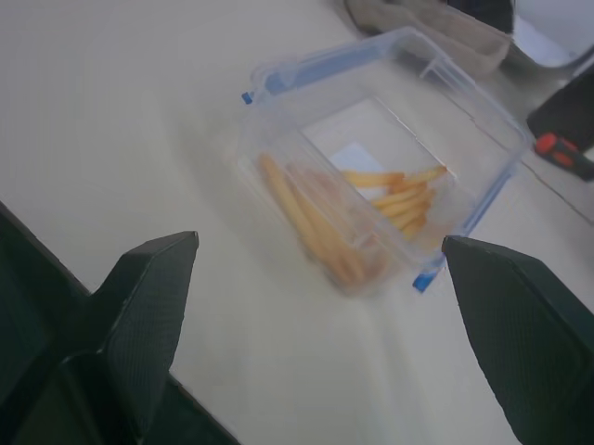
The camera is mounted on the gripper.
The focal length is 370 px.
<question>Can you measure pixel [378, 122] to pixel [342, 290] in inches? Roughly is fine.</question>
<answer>6 inches</answer>
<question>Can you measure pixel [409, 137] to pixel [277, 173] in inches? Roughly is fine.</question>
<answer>6 inches</answer>
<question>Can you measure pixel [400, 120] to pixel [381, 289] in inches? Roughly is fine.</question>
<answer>7 inches</answer>
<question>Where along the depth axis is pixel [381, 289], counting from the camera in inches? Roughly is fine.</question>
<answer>9 inches</answer>
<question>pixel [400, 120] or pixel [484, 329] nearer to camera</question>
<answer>pixel [484, 329]</answer>
